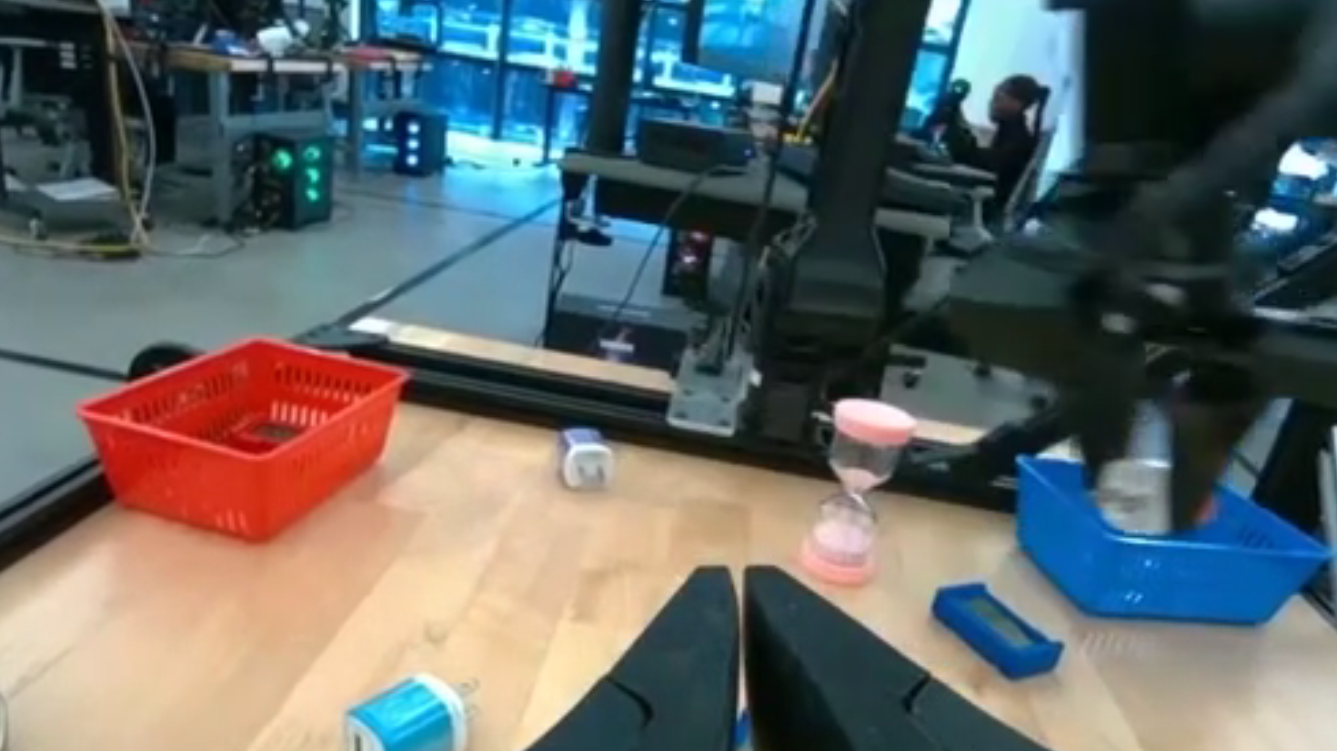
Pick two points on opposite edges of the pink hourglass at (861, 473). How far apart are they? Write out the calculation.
True span ≈ 10.5 cm
Opposite edges: (834, 583), (879, 403)
Apparent span = √((879 - 834)² + (583 - 403)²) = 186 px
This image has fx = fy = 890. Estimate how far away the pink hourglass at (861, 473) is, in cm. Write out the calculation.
Depth = focal length · true span / apparent span = 890 · 10.5 / 186 = 50.2 cm
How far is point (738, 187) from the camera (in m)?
0.99
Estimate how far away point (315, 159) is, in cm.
444.5
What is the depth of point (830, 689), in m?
0.07
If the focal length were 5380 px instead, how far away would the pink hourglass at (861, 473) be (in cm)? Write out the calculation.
Depth = focal length · true span / apparent span = 5380 · 10.5 / 186 = 303.7 cm
